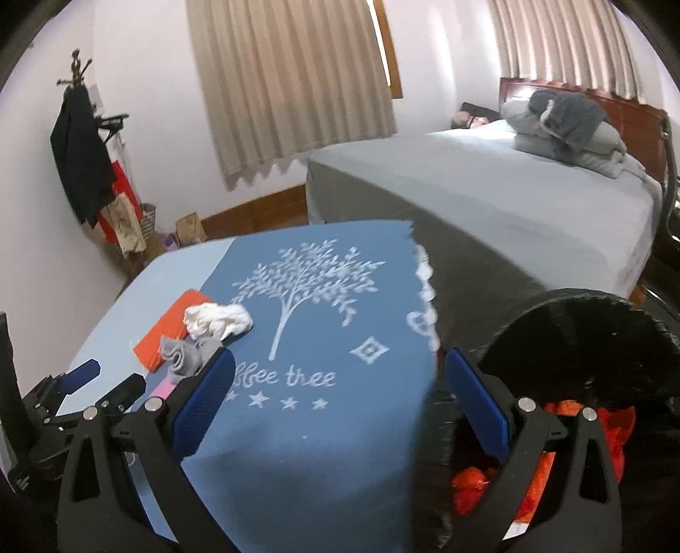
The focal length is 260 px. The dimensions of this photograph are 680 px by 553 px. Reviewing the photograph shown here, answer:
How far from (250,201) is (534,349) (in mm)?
2185

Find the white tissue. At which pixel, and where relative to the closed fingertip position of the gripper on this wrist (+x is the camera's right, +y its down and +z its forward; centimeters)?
(216, 319), offset (-13.0, 0.5, 11.7)

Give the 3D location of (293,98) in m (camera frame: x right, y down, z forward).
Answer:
(-0.381, -1.418, 1.657)

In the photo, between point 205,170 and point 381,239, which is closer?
point 381,239

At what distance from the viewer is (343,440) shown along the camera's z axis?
0.17 m

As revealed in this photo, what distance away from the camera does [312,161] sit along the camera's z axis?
1.52m

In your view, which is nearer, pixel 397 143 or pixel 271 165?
pixel 397 143

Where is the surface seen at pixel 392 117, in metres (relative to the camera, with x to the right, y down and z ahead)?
(0.450, -1.443, 1.970)

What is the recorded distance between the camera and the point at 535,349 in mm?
194

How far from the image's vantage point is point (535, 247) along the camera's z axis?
0.39 meters

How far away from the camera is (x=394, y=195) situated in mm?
748

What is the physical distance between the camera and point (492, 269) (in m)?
0.45

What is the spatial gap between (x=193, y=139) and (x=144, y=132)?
451 mm

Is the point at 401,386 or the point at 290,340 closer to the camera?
the point at 401,386

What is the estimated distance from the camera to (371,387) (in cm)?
19.9

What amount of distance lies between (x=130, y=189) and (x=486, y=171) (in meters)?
1.75

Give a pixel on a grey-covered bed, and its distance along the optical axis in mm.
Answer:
(510,204), 511 mm

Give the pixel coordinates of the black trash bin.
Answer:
(595, 383)

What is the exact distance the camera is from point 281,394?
0.21 metres

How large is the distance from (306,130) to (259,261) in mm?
1857
